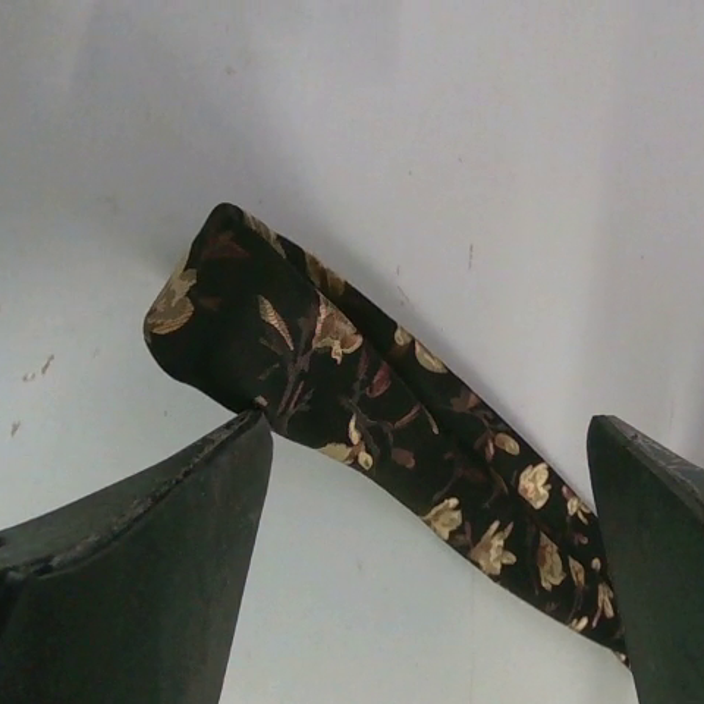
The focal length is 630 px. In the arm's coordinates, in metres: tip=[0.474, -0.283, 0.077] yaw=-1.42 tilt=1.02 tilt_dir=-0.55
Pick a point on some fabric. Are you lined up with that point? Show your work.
Fabric: at (267, 333)
Going straight down, the gripper lands at: (306, 396)
Offset right in the picture ≈ -0.014 m
Offset up in the picture ≈ 0.020 m
Picture right, in the arm's axes = (cos(yaw), sin(yaw)) = (cos(-1.42), sin(-1.42)) = (0.150, -0.989)
Picture up, in the arm's axes = (-sin(yaw), cos(yaw)) = (0.989, 0.150)
Move = offset right × picture right + offset up × picture up = -0.014 × (0.150, -0.989) + 0.020 × (0.989, 0.150) = (0.018, 0.017) m
Target = tip + move = (0.474, -0.283) + (0.018, 0.017) = (0.492, -0.266) m
Length of the move = √(0.018² + 0.017²) = 0.025 m
Lined up (within 0.02 m)? 0.025 ≥ 0.02, so no
